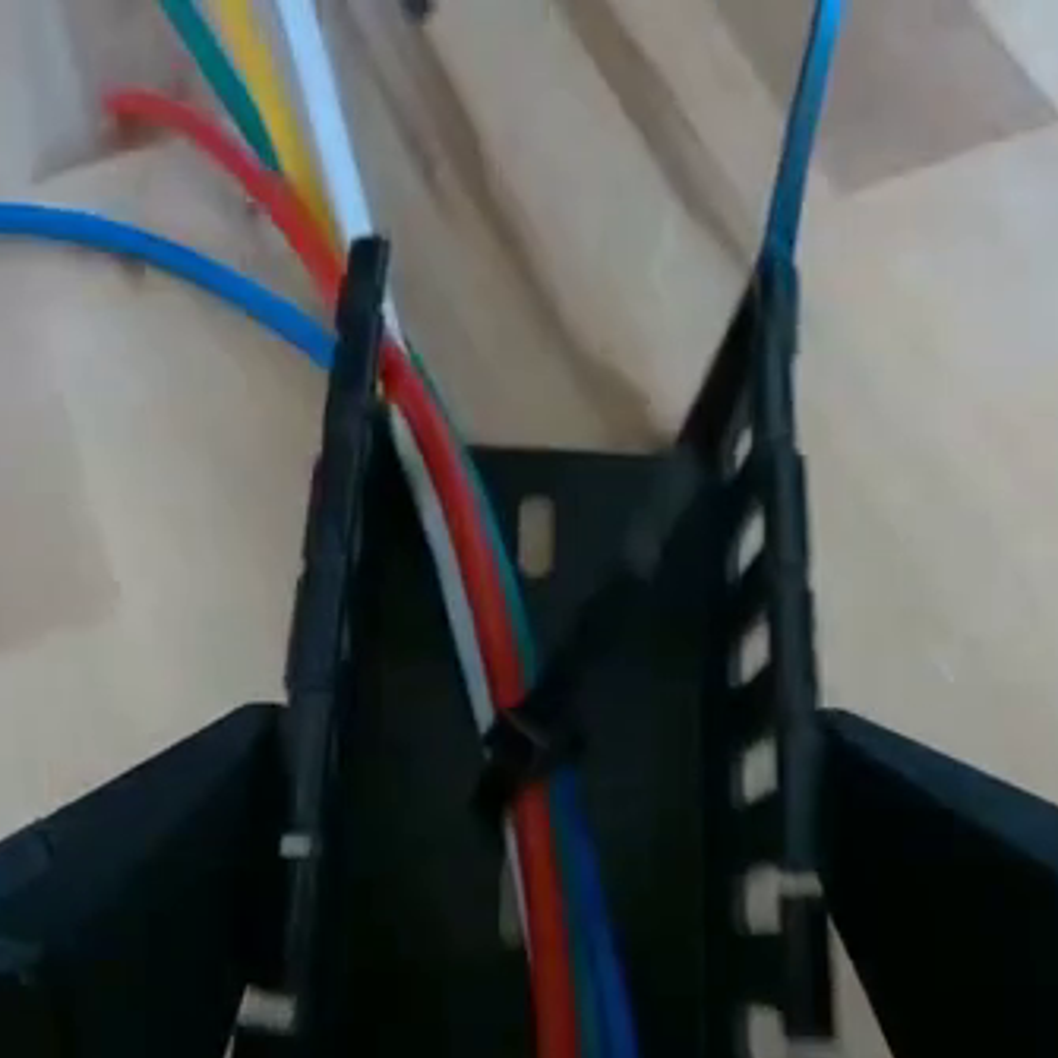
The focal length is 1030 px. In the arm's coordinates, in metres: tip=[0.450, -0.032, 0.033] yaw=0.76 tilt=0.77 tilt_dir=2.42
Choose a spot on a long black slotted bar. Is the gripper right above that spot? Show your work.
Long black slotted bar: pixel (424, 917)
Spot straight below the gripper: (555, 798)
Gap right in the picture ≈ -0.017 m
Gap up in the picture ≈ -0.014 m
Picture right, in the arm's axes = (cos(yaw), sin(yaw)) = (cos(0.76), sin(0.76)) = (0.725, 0.689)
Picture up, in the arm's axes = (-sin(yaw), cos(yaw)) = (-0.689, 0.725)
Move = gap right × picture right + gap up × picture up = -0.017 × (0.725, 0.689) + (-0.014) × (-0.689, 0.725) = (-0.003, -0.022) m
Target = tip + move = (0.450, -0.032) + (-0.003, -0.022) = (0.447, -0.054) m
Distance to move = √((-0.003)² + (-0.022)²) = 0.022 m
Lined up (within 0.02 m)? 0.022 ≥ 0.02, so no
